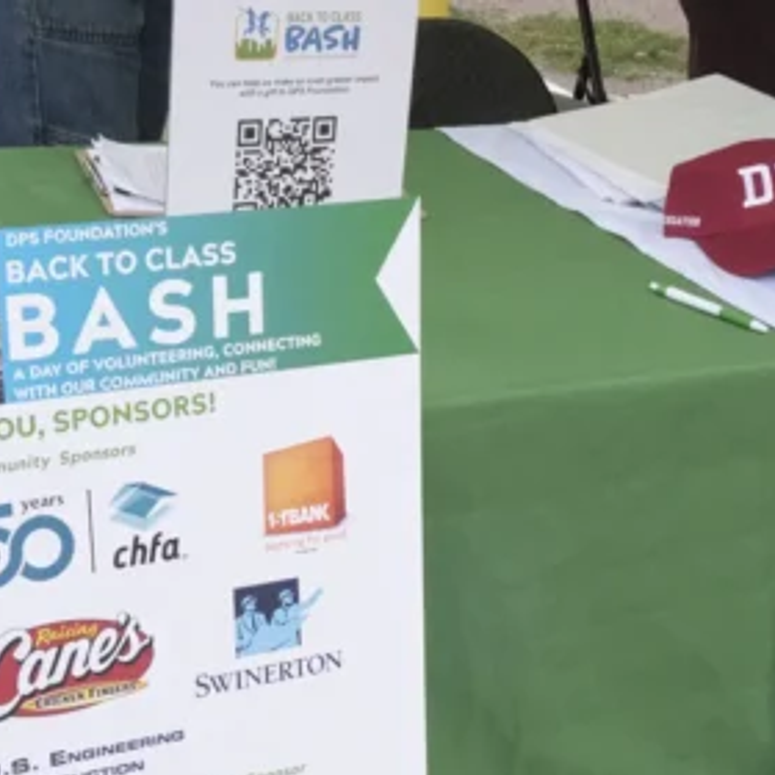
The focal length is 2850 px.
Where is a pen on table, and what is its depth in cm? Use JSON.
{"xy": [707, 308], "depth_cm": 257.8}
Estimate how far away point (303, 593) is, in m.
2.281
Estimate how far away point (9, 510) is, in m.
2.146
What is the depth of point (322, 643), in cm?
230.6
